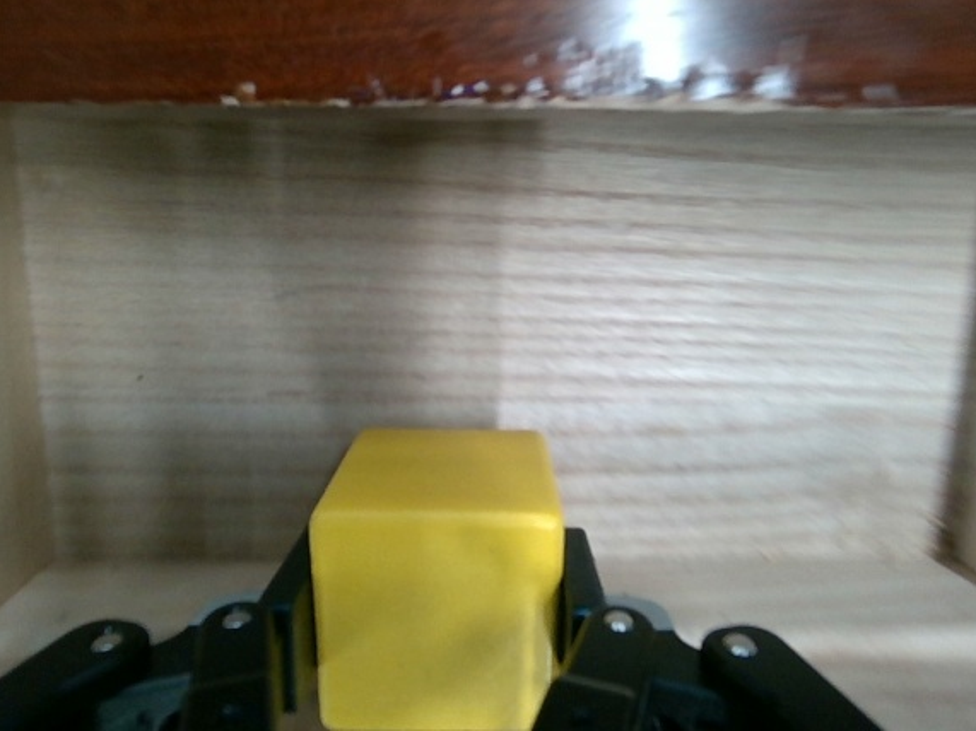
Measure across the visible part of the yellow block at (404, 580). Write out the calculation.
Actual size ≈ 4.8 cm
Endpoints: (313, 580), (559, 580)
Size in the image = 559 - 313 = 246 px
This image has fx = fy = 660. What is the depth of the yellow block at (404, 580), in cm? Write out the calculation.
Distance = focal length × actual size / size in the image = 660 × 4.8 / 246 = 12.9 cm
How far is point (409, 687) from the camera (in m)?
0.133
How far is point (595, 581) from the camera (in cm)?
13.0
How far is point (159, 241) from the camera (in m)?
0.191
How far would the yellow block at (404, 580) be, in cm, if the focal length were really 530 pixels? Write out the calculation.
Distance = focal length × actual size / size in the image = 530 × 4.8 / 246 = 10.3 cm
